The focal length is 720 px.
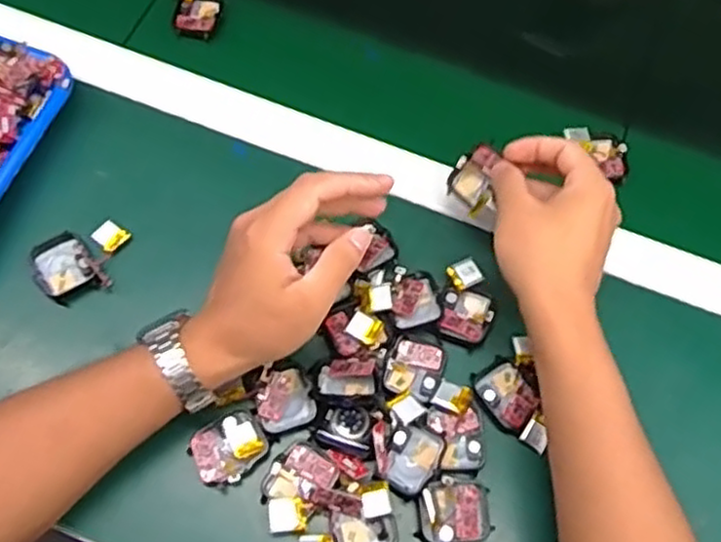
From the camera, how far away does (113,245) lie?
50.0cm

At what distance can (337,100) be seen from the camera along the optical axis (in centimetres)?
61.9

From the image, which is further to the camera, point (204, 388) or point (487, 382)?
point (487, 382)

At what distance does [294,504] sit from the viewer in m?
0.432

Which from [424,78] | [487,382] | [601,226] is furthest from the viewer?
[424,78]

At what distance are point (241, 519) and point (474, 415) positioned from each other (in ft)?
0.527

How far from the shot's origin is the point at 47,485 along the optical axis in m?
0.400

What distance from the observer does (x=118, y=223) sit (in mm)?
517

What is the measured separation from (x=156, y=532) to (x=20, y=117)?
0.307 meters

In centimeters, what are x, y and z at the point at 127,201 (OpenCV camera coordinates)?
(-17.0, -5.1, 52.5)

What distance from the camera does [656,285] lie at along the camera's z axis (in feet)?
1.722

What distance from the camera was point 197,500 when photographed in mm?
450

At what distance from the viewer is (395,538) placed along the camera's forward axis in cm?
43.9

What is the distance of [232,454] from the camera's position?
0.446 meters

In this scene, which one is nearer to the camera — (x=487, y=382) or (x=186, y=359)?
(x=186, y=359)

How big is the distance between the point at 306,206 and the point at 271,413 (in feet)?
0.468

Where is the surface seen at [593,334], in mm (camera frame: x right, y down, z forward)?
(131, 36, 404)

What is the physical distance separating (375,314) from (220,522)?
164 mm

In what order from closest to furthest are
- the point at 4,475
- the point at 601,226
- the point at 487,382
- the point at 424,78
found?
the point at 4,475
the point at 601,226
the point at 487,382
the point at 424,78

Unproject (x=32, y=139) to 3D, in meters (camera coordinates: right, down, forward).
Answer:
(-0.232, -0.093, 0.510)

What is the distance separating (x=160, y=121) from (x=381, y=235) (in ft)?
0.616

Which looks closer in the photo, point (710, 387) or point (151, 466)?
point (151, 466)

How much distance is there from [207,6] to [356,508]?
1.348 feet
